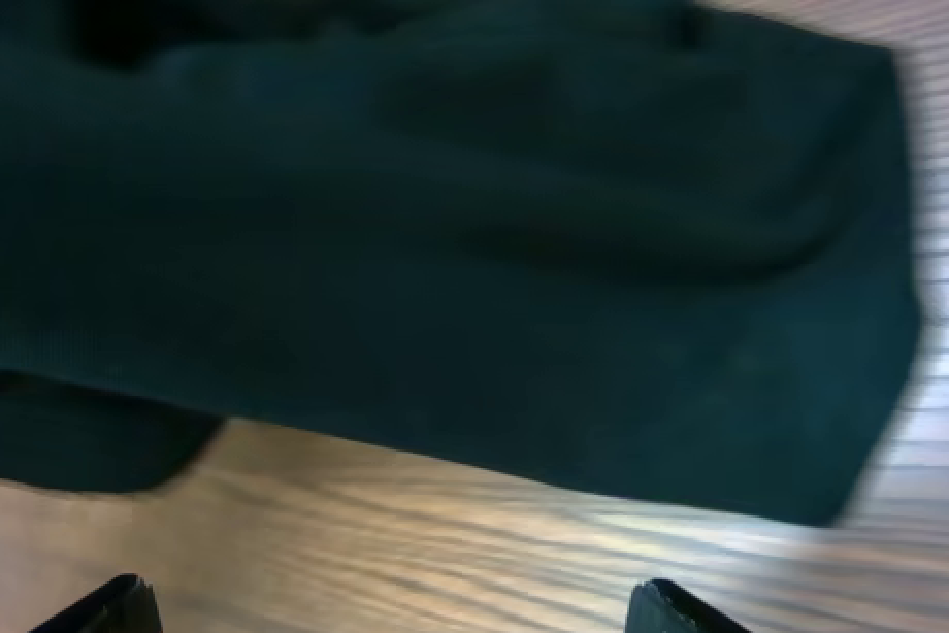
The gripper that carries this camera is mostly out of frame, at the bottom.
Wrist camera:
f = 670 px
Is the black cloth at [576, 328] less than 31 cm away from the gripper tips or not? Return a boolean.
True
